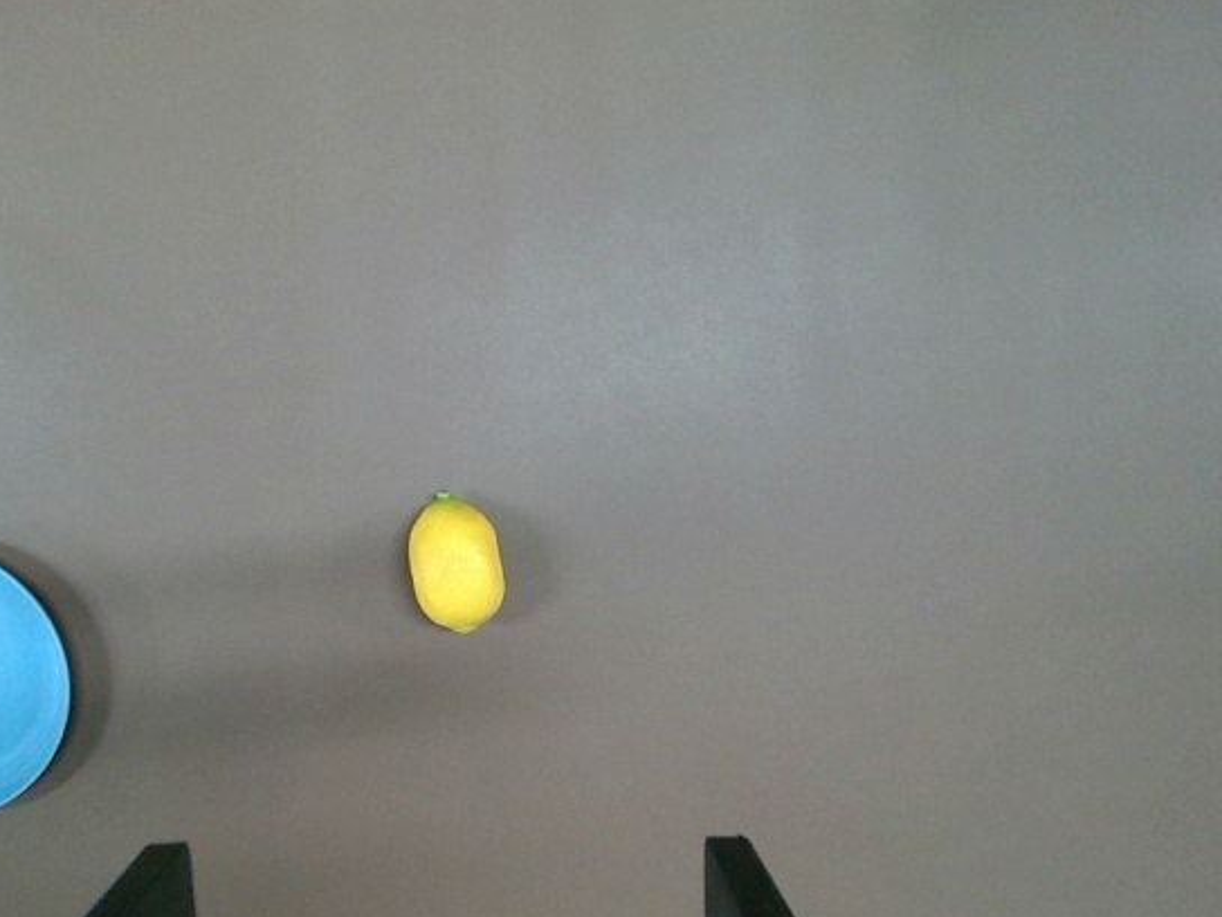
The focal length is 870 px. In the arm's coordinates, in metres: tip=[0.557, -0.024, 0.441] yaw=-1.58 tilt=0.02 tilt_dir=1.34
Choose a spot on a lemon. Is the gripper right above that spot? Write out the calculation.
Lemon: pixel (454, 563)
Going straight down, the gripper lands at: (500, 557)
Gap right in the picture ≈ -0.029 m
Gap up in the picture ≈ -0.001 m
Picture right, in the arm's axes = (cos(yaw), sin(yaw)) = (cos(-1.58), sin(-1.58)) = (-0.009, -1.000)
Picture up, in the arm's axes = (-sin(yaw), cos(yaw)) = (1.000, -0.009)
Move = gap right · picture right + gap up · picture up = -0.029 · (-0.009, -1.000) + (-0.001) · (1.000, -0.009) = (-0.001, 0.029) m
New position = tip + move = (0.557, -0.024) + (-0.001, 0.029) = (0.556, 0.005) m
Distance to move = √((-0.001)² + 0.029²) = 0.029 m
Lined up (within 0.02 m)? 0.029 ≥ 0.02, so no
